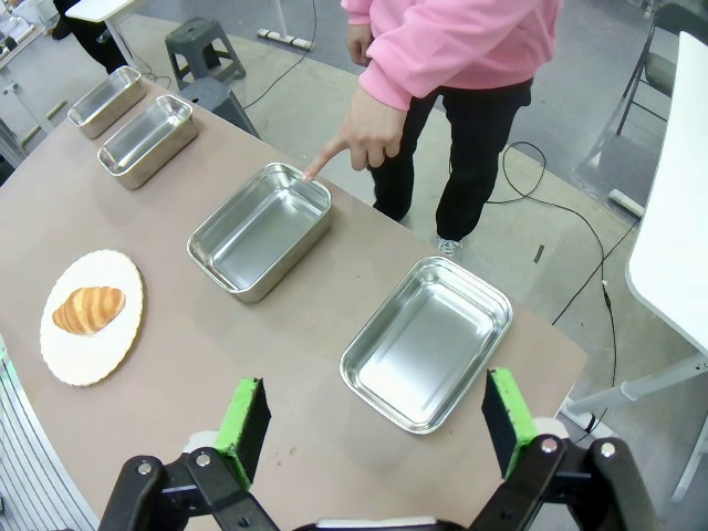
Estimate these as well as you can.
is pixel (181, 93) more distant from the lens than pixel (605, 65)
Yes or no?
No.
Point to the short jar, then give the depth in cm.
The camera can't see the short jar from here.
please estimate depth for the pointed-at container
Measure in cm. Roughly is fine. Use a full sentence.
From where the picture was taken, the pointed-at container is about 56 cm away.
